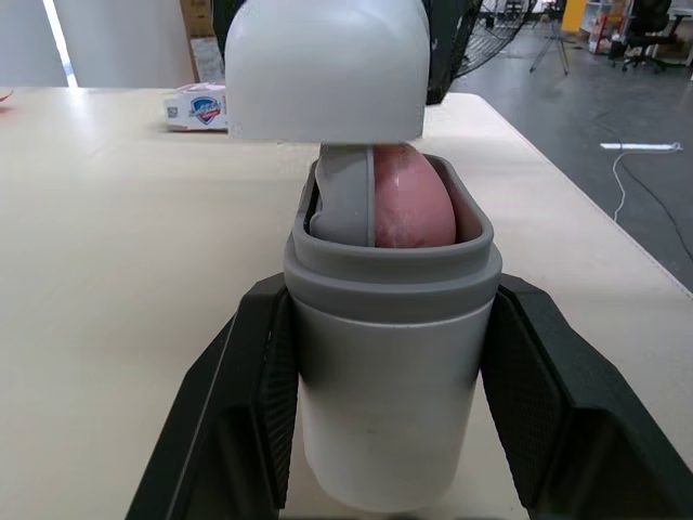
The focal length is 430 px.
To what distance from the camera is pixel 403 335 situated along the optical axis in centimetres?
7.1

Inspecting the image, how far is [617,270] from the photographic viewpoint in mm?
226

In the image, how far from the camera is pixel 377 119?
0.224 feet

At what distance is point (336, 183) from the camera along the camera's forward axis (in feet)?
0.25

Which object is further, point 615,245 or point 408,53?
point 615,245

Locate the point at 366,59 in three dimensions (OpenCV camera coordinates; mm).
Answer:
(3, -32, 67)

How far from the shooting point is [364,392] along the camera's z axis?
0.08 m

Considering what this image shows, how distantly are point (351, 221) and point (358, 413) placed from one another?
0.121 ft

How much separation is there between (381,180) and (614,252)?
8.71 inches

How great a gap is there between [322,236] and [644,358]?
16.2cm

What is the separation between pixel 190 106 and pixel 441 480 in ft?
1.36

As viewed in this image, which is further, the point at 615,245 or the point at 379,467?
the point at 615,245

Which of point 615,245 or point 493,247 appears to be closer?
point 493,247

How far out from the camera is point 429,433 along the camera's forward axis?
3.35 inches

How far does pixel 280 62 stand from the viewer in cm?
6.6

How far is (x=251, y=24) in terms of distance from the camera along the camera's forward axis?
67mm

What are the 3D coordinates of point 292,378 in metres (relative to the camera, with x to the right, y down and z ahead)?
(-0.010, 0.022, 0.080)

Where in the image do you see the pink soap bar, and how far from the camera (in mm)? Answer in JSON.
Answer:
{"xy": [413, 200], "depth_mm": 76}
